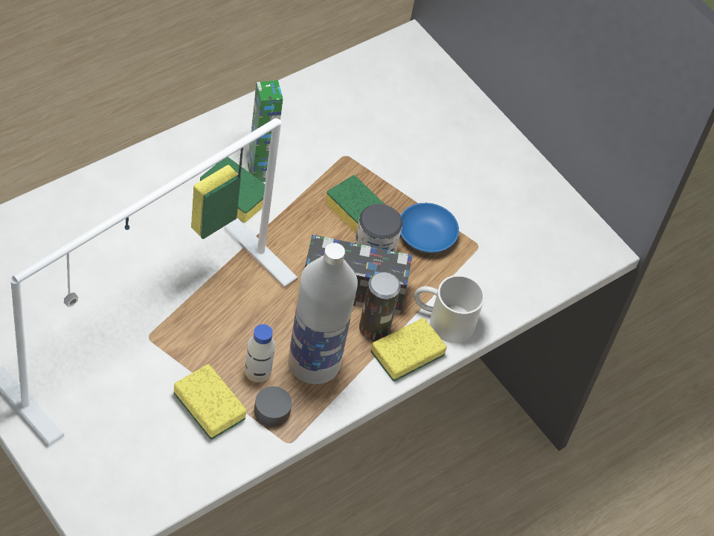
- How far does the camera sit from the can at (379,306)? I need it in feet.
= 8.7
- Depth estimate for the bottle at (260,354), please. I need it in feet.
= 8.5
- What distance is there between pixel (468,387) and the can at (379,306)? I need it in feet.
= 3.0
